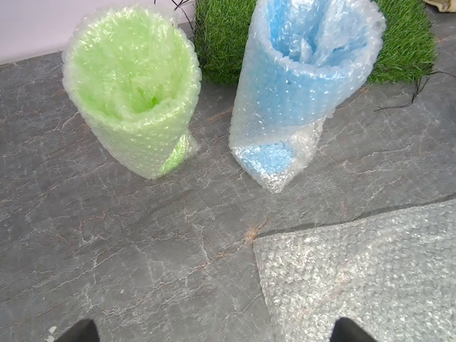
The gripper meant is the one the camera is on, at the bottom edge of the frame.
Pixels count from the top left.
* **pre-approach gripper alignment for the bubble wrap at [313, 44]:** right by 8.4 cm, then up by 10.4 cm
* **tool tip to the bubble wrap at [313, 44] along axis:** 16.0 cm
